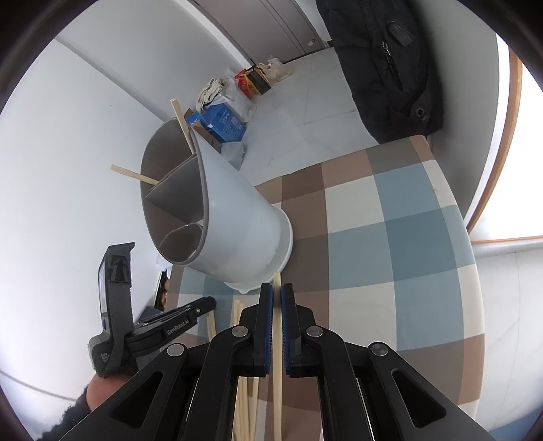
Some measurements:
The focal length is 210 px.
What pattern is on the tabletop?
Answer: It has a patchwork of brown, cream and blue-grey blocks.
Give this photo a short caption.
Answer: A black gripper reaches over a patterned table beside a grey divided holder with wooden sticks.
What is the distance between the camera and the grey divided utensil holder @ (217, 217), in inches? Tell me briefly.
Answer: That's 6.0 inches.
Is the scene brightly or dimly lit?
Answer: Brightly lit
